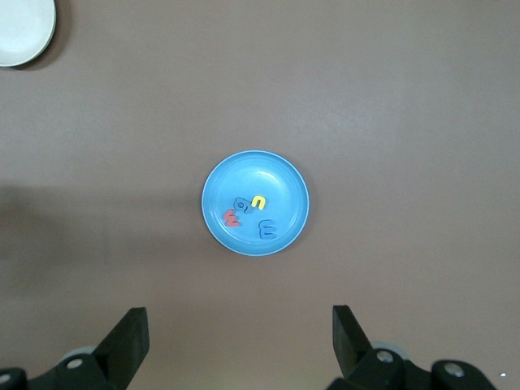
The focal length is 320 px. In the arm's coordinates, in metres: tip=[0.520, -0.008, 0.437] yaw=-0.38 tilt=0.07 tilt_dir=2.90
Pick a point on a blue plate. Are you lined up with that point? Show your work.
Blue plate: pixel (292, 181)
Where the gripper would land: (270, 198)
Gap right in the picture ≈ 0.040 m
Gap up in the picture ≈ 0.032 m
Picture right, in the arm's axes = (cos(yaw), sin(yaw)) = (cos(-0.38), sin(-0.38)) = (0.929, -0.371)
Picture up, in the arm's axes = (-sin(yaw), cos(yaw)) = (0.371, 0.929)
Move = gap right × picture right + gap up × picture up = 0.040 × (0.929, -0.371) + 0.032 × (0.371, 0.929) = (0.049, 0.015) m
Target = tip + move = (0.520, -0.008) + (0.049, 0.015) = (0.569, 0.007) m
Length of the move = √(0.049² + 0.015²) = 0.051 m
Lined up (within 0.02 m)? 0.051 ≥ 0.02, so no
